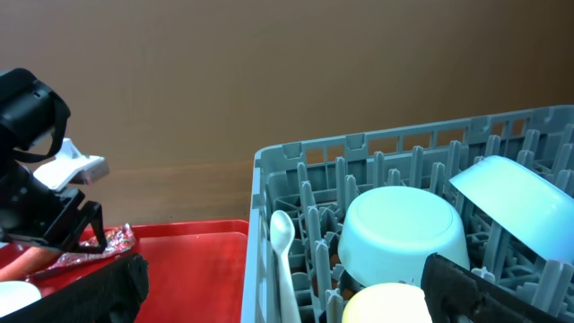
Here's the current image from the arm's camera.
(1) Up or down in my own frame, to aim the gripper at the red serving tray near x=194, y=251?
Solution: down
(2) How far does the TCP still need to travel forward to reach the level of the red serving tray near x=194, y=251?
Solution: about 234 mm
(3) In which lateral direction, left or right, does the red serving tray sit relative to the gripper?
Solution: left
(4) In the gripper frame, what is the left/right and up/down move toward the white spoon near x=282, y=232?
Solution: 4 mm to the left / 135 mm down
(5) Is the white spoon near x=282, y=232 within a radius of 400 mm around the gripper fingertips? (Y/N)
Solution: Y
